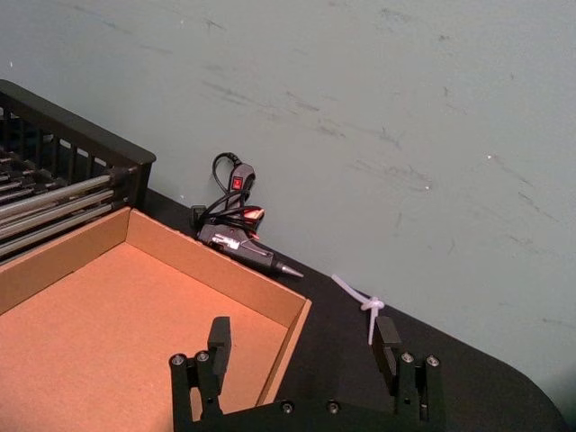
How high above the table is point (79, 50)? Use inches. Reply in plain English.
Its height is 5.0 in.
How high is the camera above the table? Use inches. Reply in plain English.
The camera is at 9.4 in.
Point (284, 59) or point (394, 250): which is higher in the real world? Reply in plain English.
It's point (284, 59).
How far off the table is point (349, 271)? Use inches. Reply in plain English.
Its height is 0.8 in.
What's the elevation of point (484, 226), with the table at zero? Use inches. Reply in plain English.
Its height is 5.4 in.
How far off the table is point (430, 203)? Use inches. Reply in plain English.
It's 5.3 in up.
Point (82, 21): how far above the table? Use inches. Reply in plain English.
It's 6.3 in up.
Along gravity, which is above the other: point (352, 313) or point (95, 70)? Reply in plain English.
It's point (95, 70).
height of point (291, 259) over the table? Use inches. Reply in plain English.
It's 0.0 in up.
